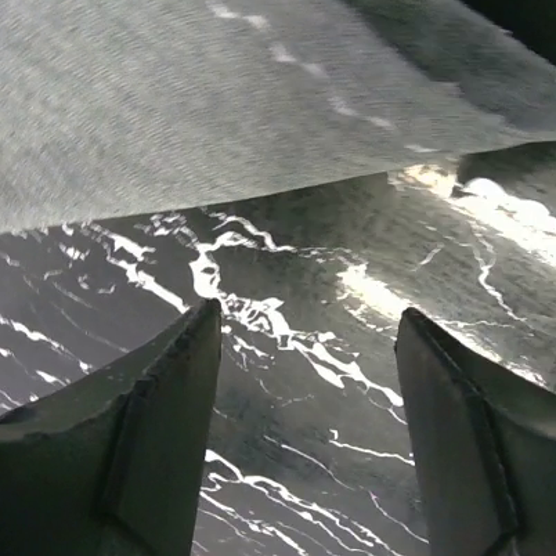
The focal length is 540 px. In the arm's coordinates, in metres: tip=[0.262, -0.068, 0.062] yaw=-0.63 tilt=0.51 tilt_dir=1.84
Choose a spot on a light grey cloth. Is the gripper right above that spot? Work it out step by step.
Light grey cloth: at (152, 61)
Going straight down, the gripper lands at: (363, 230)
Error right in the image: about -0.075 m
Error up in the image: about 0.053 m
Image right, in the arm's axes = (cos(yaw), sin(yaw)) = (cos(-0.63), sin(-0.63)) = (0.808, -0.589)
Image up, in the arm's axes = (-sin(yaw), cos(yaw)) = (0.589, 0.808)
Move = error right * image right + error up * image up = -0.075 * (0.808, -0.589) + 0.053 * (0.589, 0.808) = (-0.029, 0.087) m
New position = tip + move = (0.262, -0.068) + (-0.029, 0.087) = (0.233, 0.019) m
Length of the move = sqrt((-0.029)^2 + 0.087^2) = 0.092 m
Lined up (within 0.02 m)? 0.092 >= 0.02, so no
